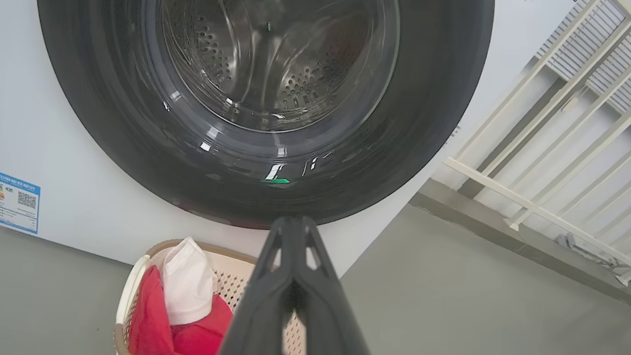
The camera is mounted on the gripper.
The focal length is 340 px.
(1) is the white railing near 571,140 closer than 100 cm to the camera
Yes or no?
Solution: no
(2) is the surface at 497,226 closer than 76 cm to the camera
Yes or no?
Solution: no
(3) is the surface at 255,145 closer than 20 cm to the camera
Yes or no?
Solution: no
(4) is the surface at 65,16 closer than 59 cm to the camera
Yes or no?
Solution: yes
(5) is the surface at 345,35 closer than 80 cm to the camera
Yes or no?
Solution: yes
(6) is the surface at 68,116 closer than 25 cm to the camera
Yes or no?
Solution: no
